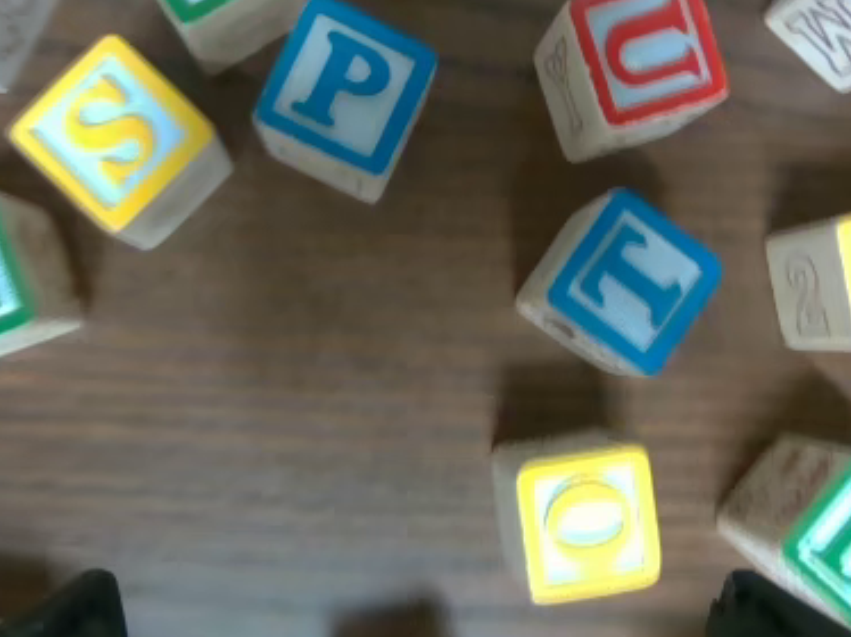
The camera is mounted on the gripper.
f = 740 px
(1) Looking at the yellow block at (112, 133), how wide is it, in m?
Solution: 0.030
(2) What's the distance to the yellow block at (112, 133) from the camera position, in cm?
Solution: 15.0
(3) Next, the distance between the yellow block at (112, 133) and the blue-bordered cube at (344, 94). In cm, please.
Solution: 4.8
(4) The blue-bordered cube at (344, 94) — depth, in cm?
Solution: 15.4
